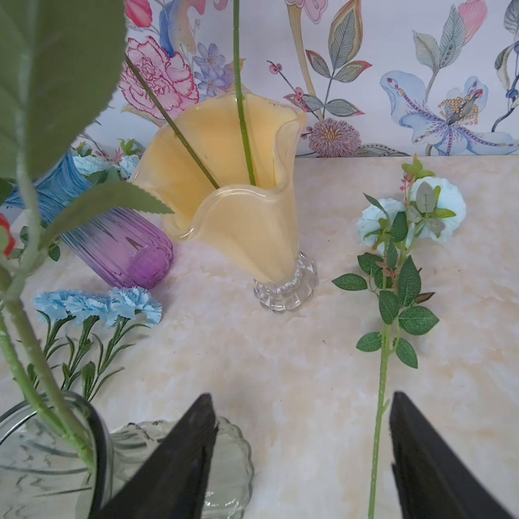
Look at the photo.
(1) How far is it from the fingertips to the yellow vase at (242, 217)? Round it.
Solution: About 15 centimeters straight-line.
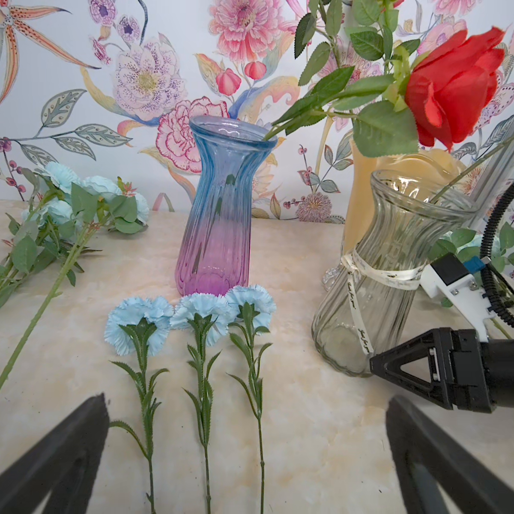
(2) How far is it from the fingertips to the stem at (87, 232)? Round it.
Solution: About 40 centimeters straight-line.
